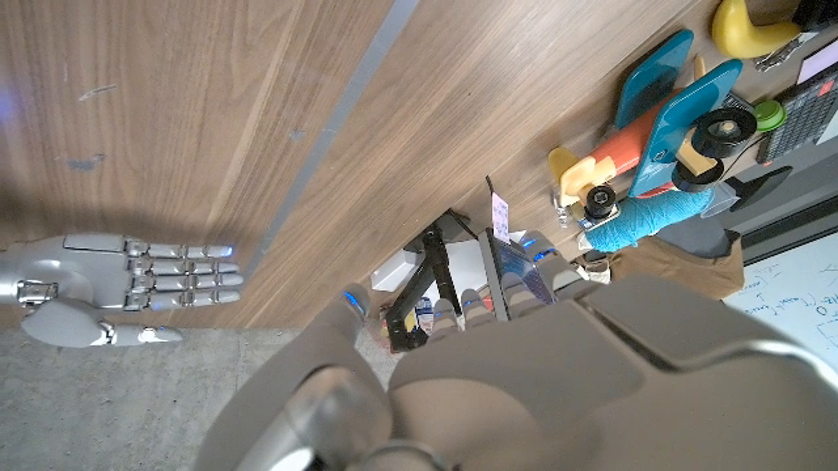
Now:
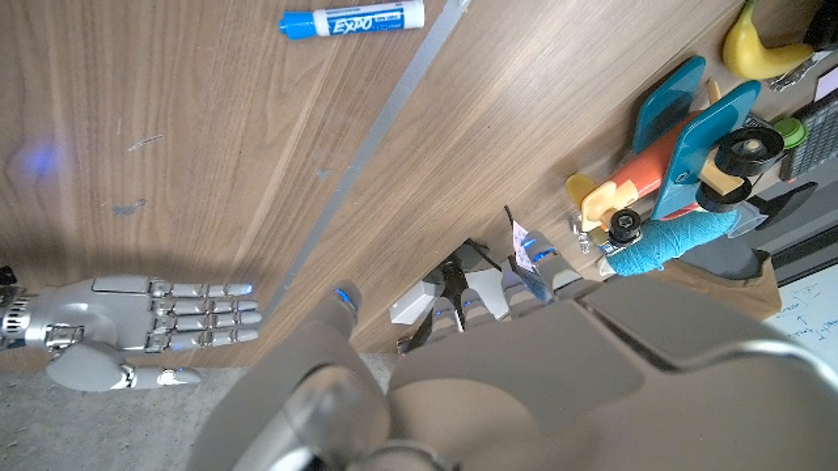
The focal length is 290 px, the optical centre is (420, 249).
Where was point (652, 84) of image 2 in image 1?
[639, 57]
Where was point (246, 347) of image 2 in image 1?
[228, 308]
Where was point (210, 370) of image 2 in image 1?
[190, 330]
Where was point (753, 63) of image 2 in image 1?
[739, 40]
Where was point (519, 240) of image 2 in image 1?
[498, 212]
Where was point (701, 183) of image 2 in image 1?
[677, 163]
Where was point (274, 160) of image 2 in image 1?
[242, 118]
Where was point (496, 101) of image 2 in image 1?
[477, 66]
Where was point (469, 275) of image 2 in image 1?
[450, 246]
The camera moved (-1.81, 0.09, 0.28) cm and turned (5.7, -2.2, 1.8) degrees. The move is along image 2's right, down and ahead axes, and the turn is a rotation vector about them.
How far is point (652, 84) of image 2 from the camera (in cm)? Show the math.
Same point in image 1: (639, 57)
Lens distortion: small, but non-square pixels can throw off triangulation
Depth by eye ~ 43.0 cm
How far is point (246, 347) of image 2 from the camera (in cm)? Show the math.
Same point in image 1: (228, 308)
Lens distortion: small, but non-square pixels can throw off triangulation
Depth by eye ~ 68.9 cm
